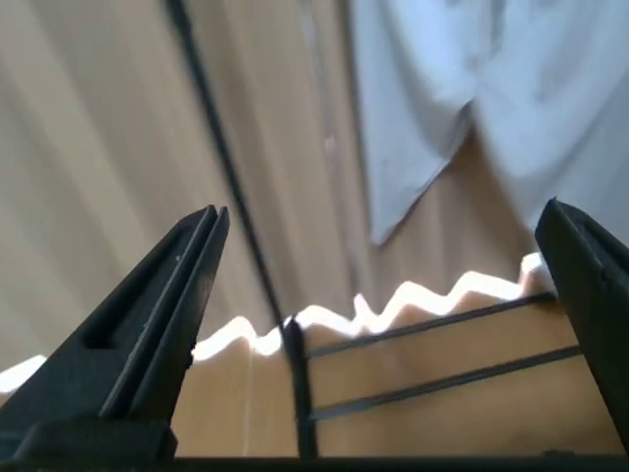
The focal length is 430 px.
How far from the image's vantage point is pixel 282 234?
913mm

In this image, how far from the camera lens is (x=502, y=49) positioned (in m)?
0.523

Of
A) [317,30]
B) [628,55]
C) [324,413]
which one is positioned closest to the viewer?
[628,55]

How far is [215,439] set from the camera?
0.863 meters

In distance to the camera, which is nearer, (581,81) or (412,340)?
(581,81)

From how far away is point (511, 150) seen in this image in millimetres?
580

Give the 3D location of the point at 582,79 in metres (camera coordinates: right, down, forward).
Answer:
(0.326, -0.191, 0.490)

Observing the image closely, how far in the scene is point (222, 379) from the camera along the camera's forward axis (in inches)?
38.37

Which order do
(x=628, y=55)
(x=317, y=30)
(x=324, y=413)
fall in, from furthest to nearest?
1. (x=324, y=413)
2. (x=317, y=30)
3. (x=628, y=55)

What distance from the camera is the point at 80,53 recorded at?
65.2 centimetres

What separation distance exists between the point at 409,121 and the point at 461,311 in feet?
1.599

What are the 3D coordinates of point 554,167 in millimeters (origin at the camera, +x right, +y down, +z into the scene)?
(331, -95, 560)

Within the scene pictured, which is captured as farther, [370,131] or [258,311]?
[258,311]

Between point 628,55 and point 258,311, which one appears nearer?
point 628,55

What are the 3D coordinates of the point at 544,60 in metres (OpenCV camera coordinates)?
(0.290, -0.221, 0.512)

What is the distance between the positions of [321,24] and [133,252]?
1.870ft

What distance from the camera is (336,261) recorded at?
35.68 inches

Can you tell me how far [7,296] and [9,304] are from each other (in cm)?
2.3

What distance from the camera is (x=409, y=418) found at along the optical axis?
2.629ft

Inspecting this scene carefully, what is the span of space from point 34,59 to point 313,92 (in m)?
0.406

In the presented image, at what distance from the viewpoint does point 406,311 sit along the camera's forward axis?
1.003 m

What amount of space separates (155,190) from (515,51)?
63.1 centimetres

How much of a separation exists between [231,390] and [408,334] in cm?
40.8
